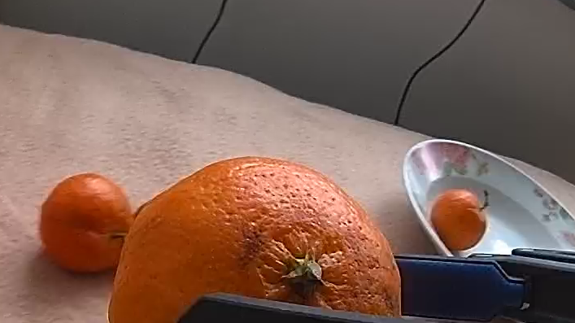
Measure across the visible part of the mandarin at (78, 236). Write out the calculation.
Actual size ≈ 4.2 cm
Edges: (66, 271), (101, 175)
Apparent size = √((101 - 66)² + (271 - 175)²) = 102 px
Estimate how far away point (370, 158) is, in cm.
35.7
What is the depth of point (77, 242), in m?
0.187
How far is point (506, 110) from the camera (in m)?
0.578
